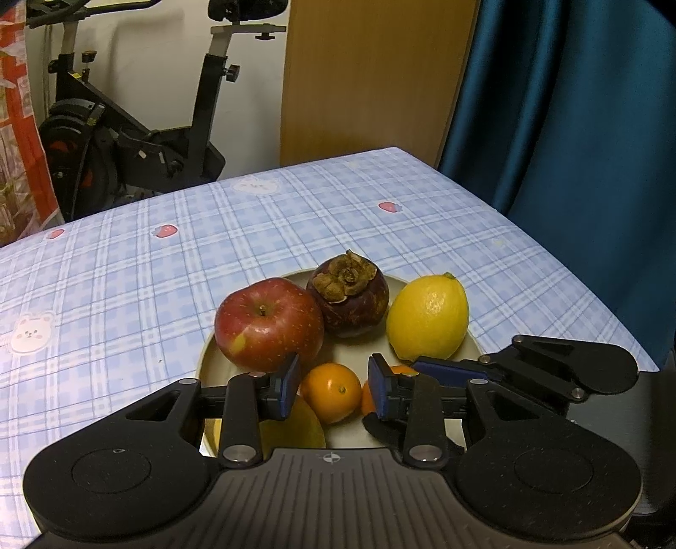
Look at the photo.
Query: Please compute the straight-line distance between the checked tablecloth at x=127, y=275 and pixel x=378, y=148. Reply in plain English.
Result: Close to 474 mm.
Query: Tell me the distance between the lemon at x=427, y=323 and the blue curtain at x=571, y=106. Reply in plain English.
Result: It's about 382 mm.
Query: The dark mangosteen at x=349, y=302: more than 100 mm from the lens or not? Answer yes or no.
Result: Yes.
